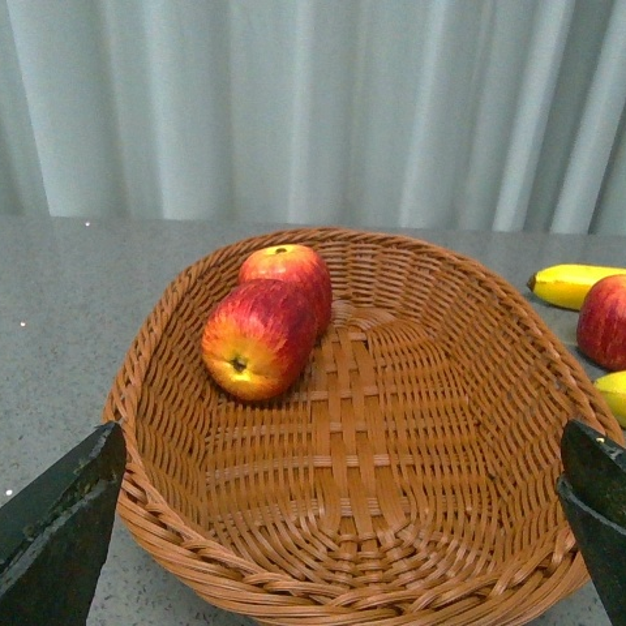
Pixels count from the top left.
**fingers to the side apple near (257, 339) how far
Answer in a sentence.**
It measures 19.5cm.

